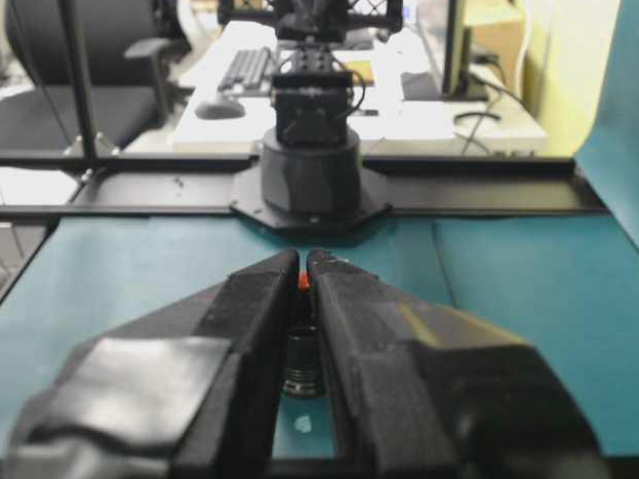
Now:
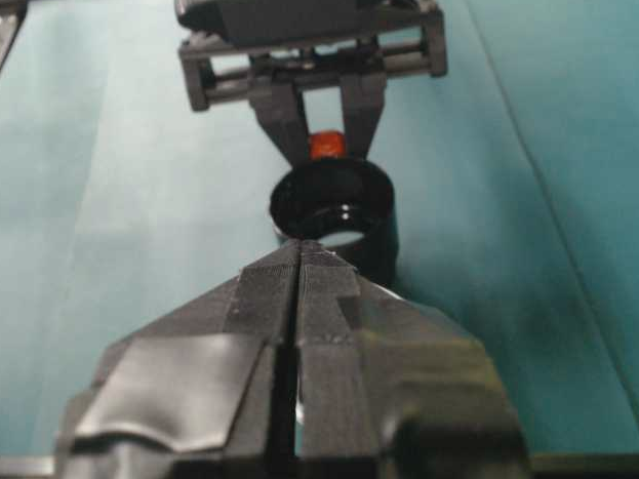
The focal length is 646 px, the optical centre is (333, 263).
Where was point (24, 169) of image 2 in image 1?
[24, 367]
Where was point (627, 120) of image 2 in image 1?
[580, 398]
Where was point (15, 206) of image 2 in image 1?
[8, 401]
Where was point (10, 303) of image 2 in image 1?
out of view
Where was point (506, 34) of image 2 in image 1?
[478, 308]
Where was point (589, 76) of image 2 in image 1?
[548, 354]
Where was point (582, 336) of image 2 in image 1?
out of view
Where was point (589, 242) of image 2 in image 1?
out of view
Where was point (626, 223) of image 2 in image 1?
out of view
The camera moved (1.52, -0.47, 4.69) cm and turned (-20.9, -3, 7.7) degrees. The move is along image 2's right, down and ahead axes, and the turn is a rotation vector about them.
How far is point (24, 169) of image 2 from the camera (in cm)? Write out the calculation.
In image 1: (24, 367)
Lens distortion: small
With the camera's turn undone = (24, 367) rotated by (20.9, 3, -7.7) degrees = (66, 167)
Shift in x = 66 - 24 = 42 px
Pixels from centre = 66 - 333 = -267 px
Depth = (focal length · move right - pixels from centre · move ahead) / shift = (646 · 1.52 - (-267) · 4.69) / 42 = (981.92 - (-1252.23)) / 42 = 2234.15 / 42 = 53.2 cm
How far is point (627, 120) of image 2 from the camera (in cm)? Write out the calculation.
In image 1: (580, 398)
Lens distortion: small
With the camera's turn undone = (580, 398) rotated by (20.9, 3, -7.7) degrees = (620, 123)
Shift in x = 620 - 627 = -7 px, too small to triangulate
Depth ≈ 48.4 cm
